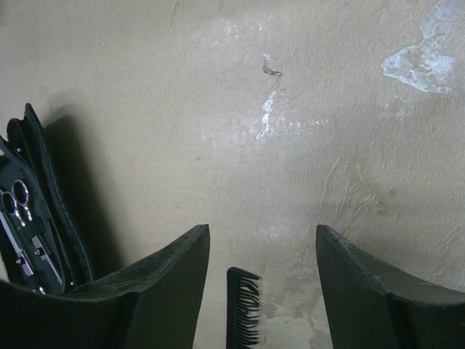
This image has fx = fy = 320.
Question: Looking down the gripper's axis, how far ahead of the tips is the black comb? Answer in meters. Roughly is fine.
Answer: About 0.01 m

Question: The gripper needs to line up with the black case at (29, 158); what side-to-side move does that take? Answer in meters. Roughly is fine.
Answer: Left: 0.18 m

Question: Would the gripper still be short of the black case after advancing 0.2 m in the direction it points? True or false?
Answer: False

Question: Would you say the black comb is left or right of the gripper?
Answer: Left

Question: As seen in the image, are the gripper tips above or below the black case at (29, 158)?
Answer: Below

